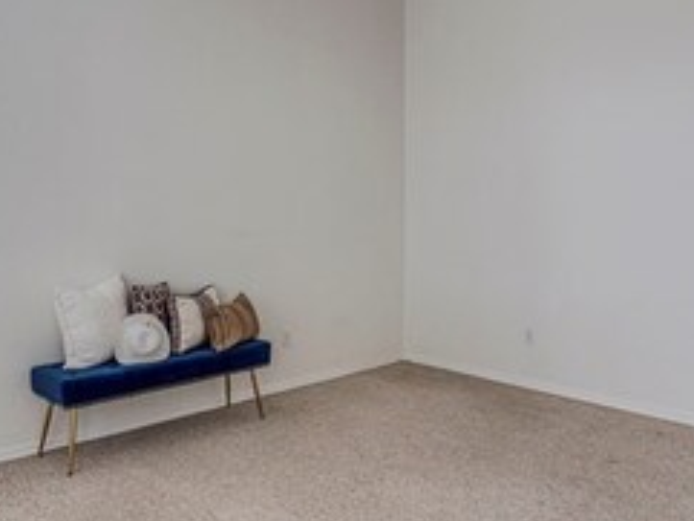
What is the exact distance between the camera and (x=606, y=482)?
3356 mm

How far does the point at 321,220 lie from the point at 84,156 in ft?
5.40

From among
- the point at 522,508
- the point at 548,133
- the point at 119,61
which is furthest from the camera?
the point at 548,133

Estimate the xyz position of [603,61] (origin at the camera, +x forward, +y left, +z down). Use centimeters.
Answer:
(436, -156, -121)

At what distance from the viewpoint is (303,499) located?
325 centimetres

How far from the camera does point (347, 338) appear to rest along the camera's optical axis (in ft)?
17.3

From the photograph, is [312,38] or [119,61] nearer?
[119,61]

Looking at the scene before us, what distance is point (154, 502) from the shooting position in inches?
129

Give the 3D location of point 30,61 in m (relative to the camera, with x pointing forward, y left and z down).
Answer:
(3.67, 1.51, -0.97)

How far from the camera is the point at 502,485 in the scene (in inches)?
132

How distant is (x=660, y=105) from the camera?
4113 mm

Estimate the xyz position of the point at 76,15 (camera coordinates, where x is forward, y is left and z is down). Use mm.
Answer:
(3796, 1349, -1247)

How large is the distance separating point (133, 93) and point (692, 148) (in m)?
3.07

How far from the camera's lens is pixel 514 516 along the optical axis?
9.97 feet

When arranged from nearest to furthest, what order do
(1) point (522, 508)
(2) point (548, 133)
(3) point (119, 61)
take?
(1) point (522, 508) → (3) point (119, 61) → (2) point (548, 133)

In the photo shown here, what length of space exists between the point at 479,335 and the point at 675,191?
1695mm

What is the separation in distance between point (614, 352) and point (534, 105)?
163 cm

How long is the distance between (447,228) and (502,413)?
148cm

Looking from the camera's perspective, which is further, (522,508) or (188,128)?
(188,128)

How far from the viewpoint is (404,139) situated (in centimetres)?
554

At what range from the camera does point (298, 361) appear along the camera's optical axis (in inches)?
196

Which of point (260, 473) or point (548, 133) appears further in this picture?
point (548, 133)

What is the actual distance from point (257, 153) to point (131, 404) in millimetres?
1606
